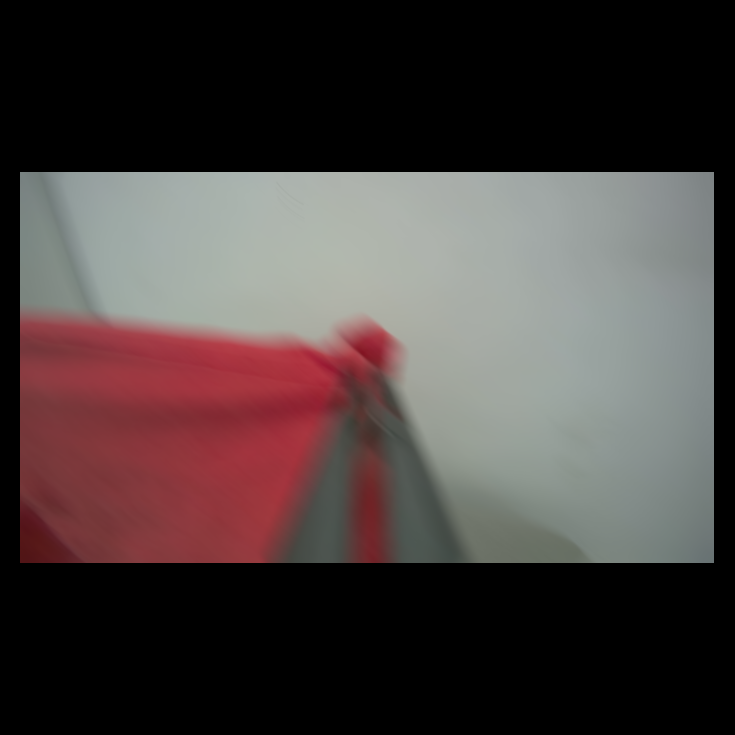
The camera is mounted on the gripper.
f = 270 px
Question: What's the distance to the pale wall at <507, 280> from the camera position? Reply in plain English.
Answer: Maybe 46.7 cm.

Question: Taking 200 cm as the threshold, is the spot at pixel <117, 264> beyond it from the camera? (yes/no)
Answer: No.

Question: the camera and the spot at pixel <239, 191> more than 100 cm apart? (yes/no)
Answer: No.

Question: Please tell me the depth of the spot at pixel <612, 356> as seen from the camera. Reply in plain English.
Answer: I'd estimate 46.2 cm.

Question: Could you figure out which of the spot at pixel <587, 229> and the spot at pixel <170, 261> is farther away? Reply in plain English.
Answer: The spot at pixel <170, 261> sits farther back.

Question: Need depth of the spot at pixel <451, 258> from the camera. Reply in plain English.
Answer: I'd say 48.0 cm.

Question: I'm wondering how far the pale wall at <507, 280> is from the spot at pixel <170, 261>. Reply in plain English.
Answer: 78.1 cm

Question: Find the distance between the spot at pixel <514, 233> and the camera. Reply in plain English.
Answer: Estimated at 43.8 cm.

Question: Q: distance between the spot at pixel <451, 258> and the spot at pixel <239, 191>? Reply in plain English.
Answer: Roughly 45.9 cm in a straight line.

